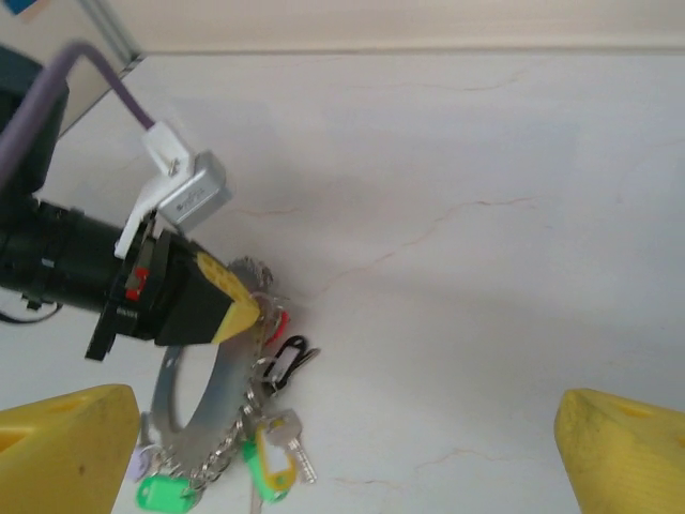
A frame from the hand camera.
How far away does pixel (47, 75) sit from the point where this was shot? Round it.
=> 20 cm.
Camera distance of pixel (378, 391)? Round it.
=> That's 30 cm.
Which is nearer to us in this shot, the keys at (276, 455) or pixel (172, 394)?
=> The keys at (276, 455) is nearer the lens.
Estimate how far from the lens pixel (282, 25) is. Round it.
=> Around 64 cm.
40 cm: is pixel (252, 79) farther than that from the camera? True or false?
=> true
